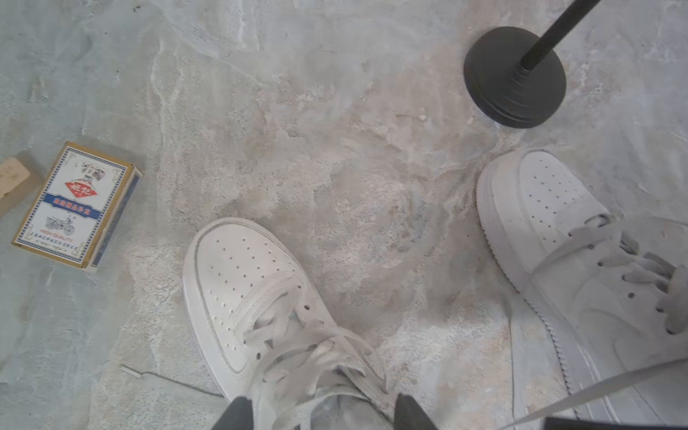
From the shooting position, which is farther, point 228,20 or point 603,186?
point 603,186

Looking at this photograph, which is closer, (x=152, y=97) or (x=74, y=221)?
(x=74, y=221)

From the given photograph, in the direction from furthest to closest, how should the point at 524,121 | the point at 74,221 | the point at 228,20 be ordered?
the point at 524,121 > the point at 228,20 > the point at 74,221

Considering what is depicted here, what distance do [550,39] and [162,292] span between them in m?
0.41

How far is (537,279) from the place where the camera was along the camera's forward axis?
0.27 m

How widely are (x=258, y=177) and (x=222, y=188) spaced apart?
33 millimetres

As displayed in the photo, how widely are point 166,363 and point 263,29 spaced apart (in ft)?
1.00

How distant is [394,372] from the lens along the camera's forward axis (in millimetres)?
257

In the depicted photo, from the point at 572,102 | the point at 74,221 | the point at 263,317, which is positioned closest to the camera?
the point at 263,317

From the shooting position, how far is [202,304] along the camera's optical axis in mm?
210

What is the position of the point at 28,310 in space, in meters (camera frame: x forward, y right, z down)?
(0.218, -0.242, 0.068)

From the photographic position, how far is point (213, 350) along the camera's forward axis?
20.3 cm

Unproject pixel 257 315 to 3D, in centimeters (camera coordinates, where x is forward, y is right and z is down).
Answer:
(20.6, -6.0, 6.5)

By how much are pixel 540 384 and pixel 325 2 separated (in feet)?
1.34

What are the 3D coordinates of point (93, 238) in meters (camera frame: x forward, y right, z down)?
(0.226, -0.193, 0.017)

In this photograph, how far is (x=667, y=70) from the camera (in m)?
0.41

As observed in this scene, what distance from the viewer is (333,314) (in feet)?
0.85

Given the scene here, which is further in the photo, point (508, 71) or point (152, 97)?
point (508, 71)

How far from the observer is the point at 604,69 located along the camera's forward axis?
15.49 inches

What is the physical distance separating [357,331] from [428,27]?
31.6 cm

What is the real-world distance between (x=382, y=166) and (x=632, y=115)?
30.7 cm

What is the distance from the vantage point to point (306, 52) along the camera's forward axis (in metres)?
0.32

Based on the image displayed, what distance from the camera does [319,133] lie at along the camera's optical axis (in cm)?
30.2
